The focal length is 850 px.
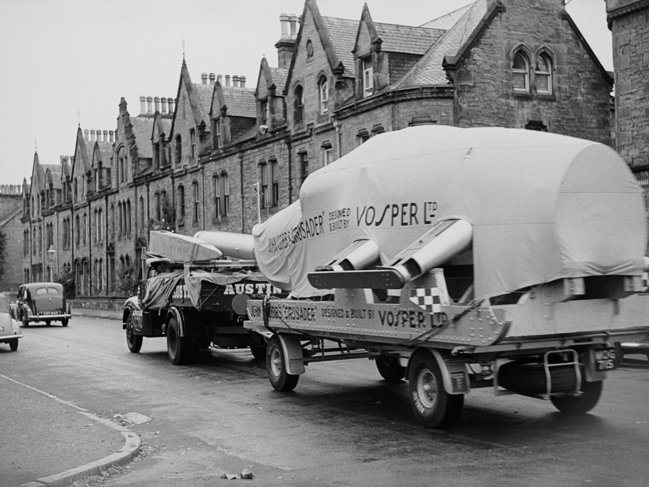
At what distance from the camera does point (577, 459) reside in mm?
8360

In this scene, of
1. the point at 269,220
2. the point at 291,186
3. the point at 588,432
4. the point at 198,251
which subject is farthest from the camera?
the point at 291,186

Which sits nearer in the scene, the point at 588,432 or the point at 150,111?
the point at 588,432

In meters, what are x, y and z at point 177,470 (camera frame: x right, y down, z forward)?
(-1.51, 2.32, 8.71)

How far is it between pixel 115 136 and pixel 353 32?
33660mm

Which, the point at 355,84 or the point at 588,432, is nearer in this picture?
the point at 588,432

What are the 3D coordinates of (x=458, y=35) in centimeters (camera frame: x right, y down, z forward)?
(554, -856, 3482)

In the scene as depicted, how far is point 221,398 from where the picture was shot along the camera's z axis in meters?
13.7

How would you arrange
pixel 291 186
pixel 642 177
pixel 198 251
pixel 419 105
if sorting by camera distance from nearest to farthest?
1. pixel 198 251
2. pixel 642 177
3. pixel 419 105
4. pixel 291 186

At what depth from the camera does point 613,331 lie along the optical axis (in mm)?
10242

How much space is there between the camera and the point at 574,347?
10141 mm

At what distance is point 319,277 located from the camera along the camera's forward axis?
38.1 feet

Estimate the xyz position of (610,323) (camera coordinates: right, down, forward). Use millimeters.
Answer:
(3454, 962, 10189)

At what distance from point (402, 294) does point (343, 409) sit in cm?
250

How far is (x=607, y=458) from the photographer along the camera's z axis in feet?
27.5

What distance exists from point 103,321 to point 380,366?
30.5 meters

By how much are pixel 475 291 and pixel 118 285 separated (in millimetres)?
54914

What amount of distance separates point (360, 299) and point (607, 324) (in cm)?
320

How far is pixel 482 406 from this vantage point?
11982 millimetres

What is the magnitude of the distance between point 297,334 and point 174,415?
2.57m

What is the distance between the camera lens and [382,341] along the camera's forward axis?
36.1 feet

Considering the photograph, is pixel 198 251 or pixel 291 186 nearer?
pixel 198 251

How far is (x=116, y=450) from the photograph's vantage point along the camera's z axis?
9334 millimetres
